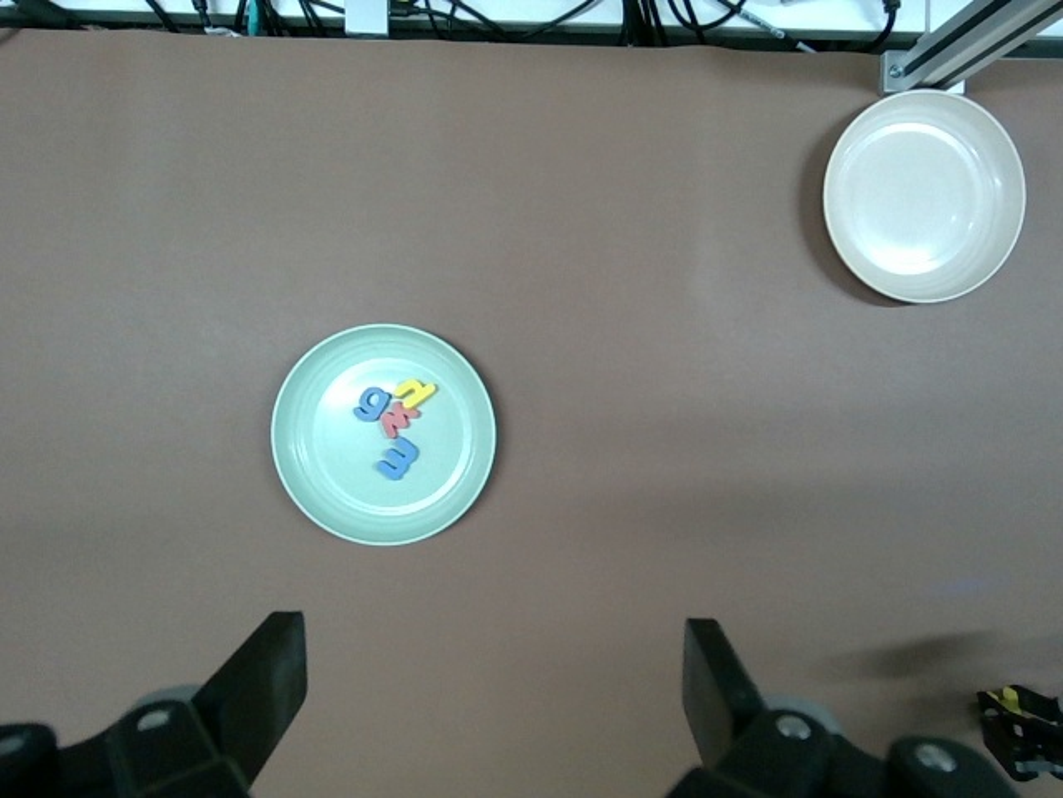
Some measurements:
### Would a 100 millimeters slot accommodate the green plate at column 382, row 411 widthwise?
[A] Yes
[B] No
[B]

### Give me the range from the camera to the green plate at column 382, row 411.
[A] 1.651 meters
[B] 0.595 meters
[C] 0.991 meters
[B]

